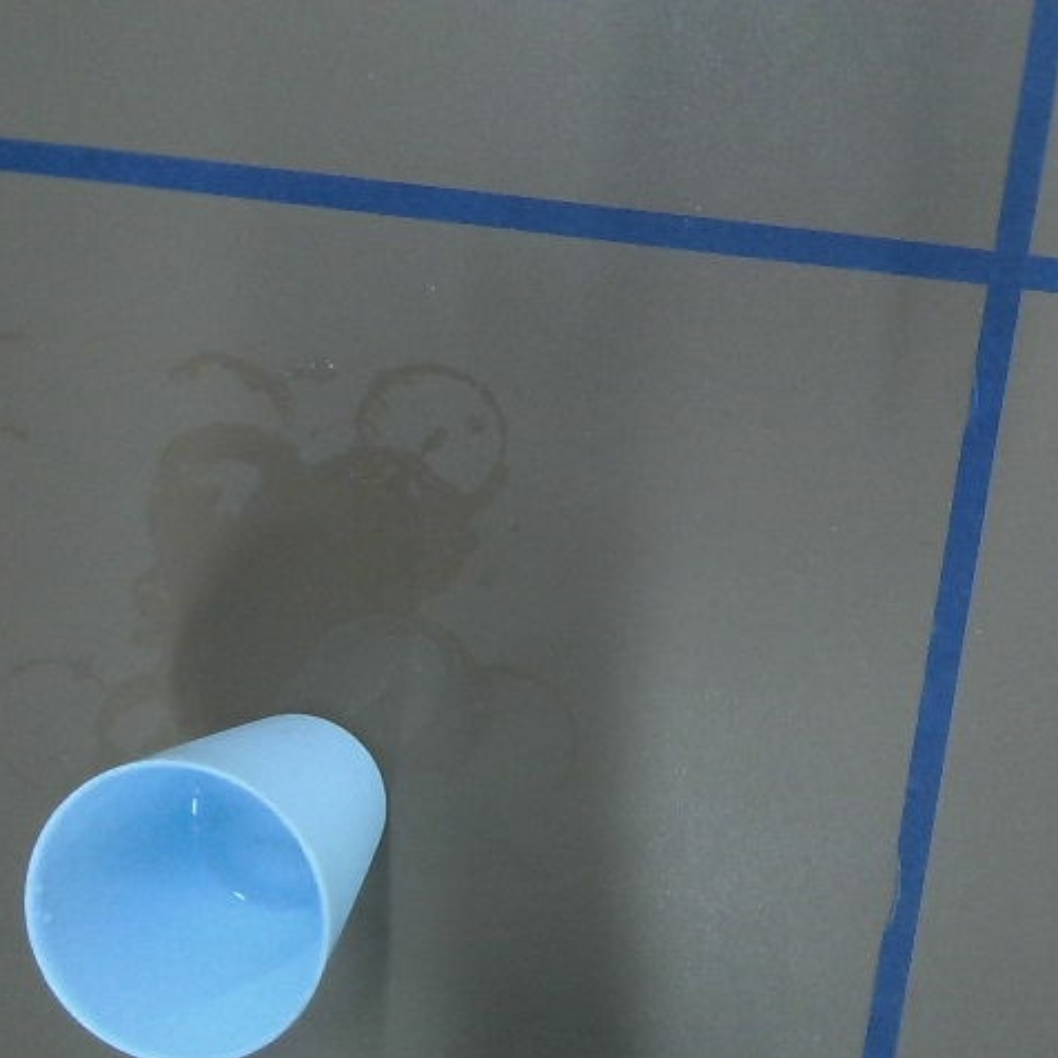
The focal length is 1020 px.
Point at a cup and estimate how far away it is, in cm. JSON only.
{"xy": [196, 877], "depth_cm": 31.1}
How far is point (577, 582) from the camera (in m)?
0.318
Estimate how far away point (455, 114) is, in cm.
30.8
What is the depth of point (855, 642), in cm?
31.5
